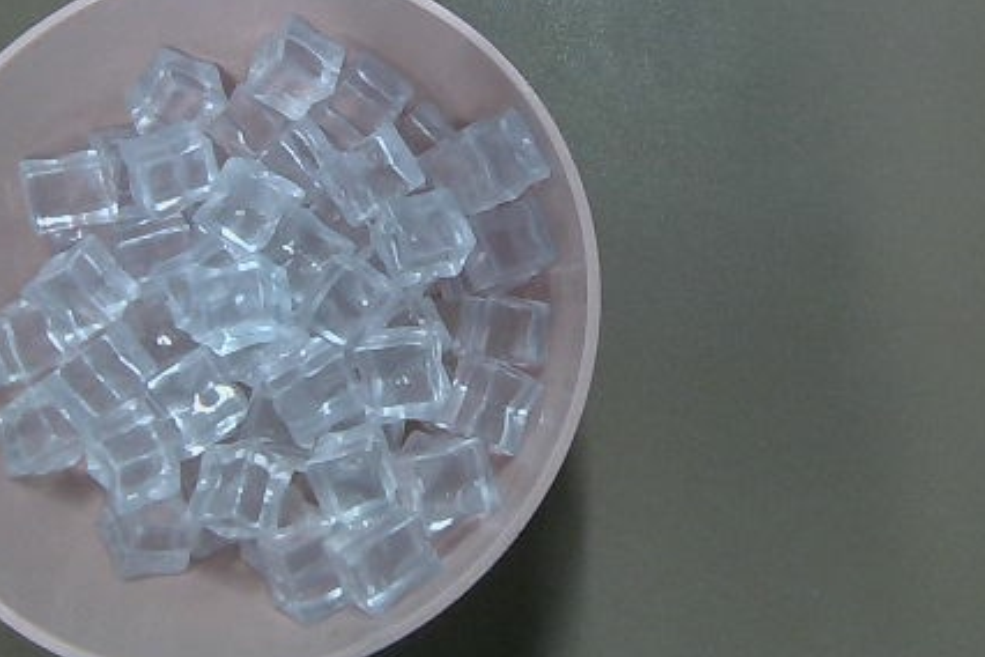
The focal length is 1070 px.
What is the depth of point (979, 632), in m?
0.356
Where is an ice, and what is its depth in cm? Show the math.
Position in the image: (179, 89)
Opposite edges: (131, 92), (220, 80)
Apparent size = √((220 - 131)² + (92 - 80)²) = 90 px
Physical size ≈ 2.8 cm
Depth = focal length × physical size / apparent size = 1070 × 2.8 / 90 = 33.3 cm
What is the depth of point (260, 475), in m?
0.323
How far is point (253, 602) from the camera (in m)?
0.321
